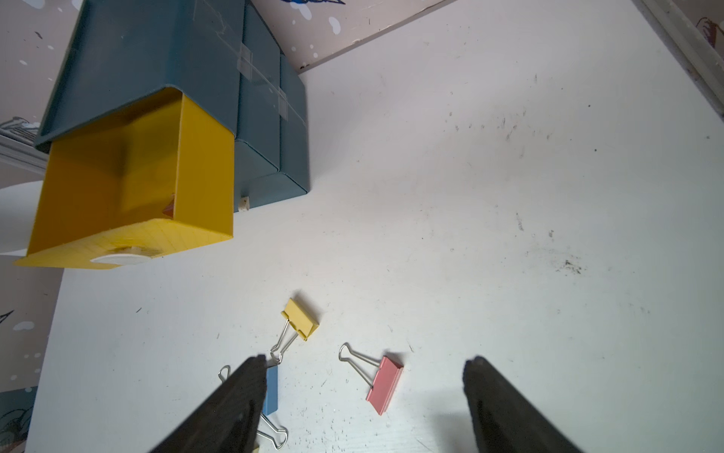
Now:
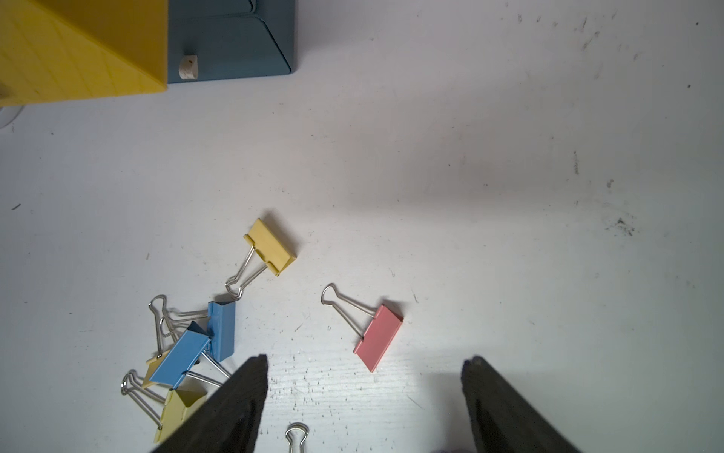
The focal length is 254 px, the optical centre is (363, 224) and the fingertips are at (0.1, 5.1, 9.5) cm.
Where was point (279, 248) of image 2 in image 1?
[305, 319]
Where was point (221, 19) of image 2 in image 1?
[261, 178]
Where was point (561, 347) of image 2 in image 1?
[541, 380]
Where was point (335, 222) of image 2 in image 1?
[344, 294]
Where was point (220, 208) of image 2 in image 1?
[264, 293]
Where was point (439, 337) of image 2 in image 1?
[434, 381]
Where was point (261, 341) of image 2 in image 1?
[297, 397]
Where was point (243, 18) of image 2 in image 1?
[273, 175]
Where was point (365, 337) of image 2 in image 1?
[374, 385]
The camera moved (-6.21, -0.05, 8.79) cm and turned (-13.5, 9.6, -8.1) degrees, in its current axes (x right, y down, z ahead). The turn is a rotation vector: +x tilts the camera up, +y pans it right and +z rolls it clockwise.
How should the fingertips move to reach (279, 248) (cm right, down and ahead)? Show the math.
Same point in image 1: (305, 319)
Lens distortion: small
With the camera's turn undone = (305, 319) rotated by (13.5, -9.6, 8.1) degrees = (254, 247)
Parallax in x = 254 - 279 = -25 px
Pixels from centre = 254 - 363 = -109 px
Depth = (focal length · move right - pixels from centre · move ahead) / parallax = (254 · (-6.21) - (-109) · 8.79) / (-25) = (-1577.34 - (-958.11)) / (-25) = -619.23 / (-25) = 24.8 cm
Right of the camera = (x - centre x) · depth / focal length = (279 - 363) · 24.8 / 254 = -8.2 cm
Down from the camera = (y - centre y) · depth / focal length = (248 - 224) · 24.8 / 254 = 2.3 cm
From the fingertips = (right, down, depth) - fingertips = (-8.2, 2.3, 24.8) - (0.1, 5.1, 9.5) = (-8.3, -2.8, 15.3) cm
Between the fingers? no
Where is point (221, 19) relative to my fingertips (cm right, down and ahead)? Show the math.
Same point in image 1: (261, 178)
Lens distortion: small, but non-square pixels can throw off triangulation
Estimated depth ≈ 20.9 cm
Right of the camera ≈ -11.8 cm
Down from the camera ≈ -15.7 cm
From the fingertips = (right, down, depth) - fingertips = (-11.8, -15.7, 20.9) - (0.1, 5.1, 9.5) = (-11.9, -20.8, 11.4) cm
Between the fingers? no
